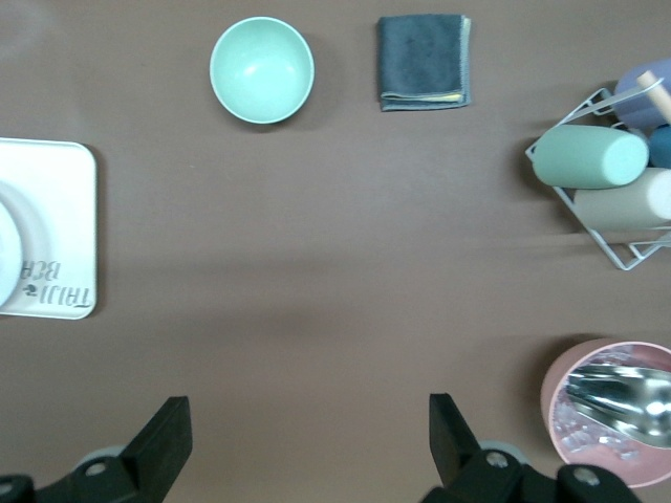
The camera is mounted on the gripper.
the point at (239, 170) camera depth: 23.3 inches
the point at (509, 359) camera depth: 23.9 inches
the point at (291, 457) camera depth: 25.1 inches
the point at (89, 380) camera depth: 25.0 inches
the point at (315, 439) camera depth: 24.9 inches
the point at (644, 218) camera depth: 17.4 inches
